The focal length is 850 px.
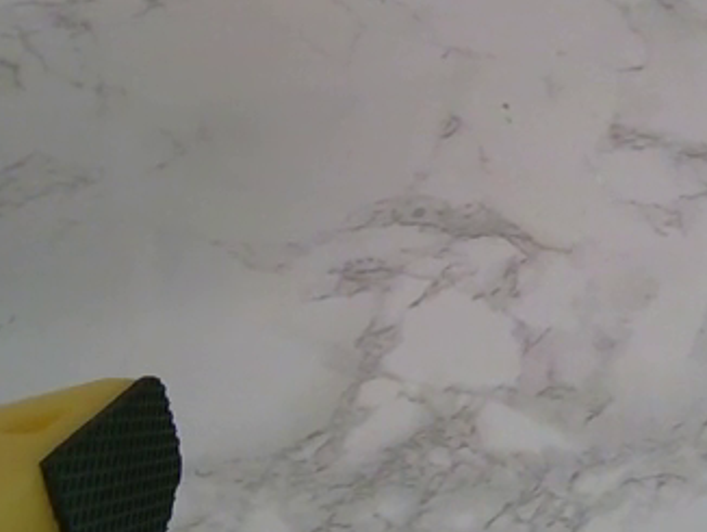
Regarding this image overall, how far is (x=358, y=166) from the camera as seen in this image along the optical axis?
0.367 metres

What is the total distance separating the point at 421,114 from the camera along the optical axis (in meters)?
0.378

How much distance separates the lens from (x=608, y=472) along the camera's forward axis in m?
0.355

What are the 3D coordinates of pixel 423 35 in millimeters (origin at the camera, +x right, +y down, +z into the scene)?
(33, -107, 387)

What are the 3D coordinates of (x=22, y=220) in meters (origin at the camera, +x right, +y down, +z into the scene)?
(-0.122, -0.018, 0.338)

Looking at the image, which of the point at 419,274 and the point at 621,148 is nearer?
the point at 419,274

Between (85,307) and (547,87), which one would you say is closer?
(85,307)

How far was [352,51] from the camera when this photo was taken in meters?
0.379

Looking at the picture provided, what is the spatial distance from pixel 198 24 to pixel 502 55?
0.139 m

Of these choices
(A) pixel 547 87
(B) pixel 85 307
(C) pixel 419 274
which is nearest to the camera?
(B) pixel 85 307

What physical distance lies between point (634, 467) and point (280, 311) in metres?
0.163

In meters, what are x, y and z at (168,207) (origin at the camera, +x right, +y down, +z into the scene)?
(-0.072, -0.024, 0.348)

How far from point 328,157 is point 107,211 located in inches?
3.54

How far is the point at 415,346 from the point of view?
1.158ft

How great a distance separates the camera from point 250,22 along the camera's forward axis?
0.373 m

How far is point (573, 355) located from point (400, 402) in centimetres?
8.0

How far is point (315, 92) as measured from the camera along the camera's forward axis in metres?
0.371

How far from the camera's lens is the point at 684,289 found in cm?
38.2

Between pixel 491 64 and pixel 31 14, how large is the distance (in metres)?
0.198

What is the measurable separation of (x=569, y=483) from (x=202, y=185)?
19.3 cm

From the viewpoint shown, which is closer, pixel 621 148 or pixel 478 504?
pixel 478 504

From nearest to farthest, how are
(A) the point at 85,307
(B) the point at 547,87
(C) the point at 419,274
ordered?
(A) the point at 85,307
(C) the point at 419,274
(B) the point at 547,87

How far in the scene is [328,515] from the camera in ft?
1.091
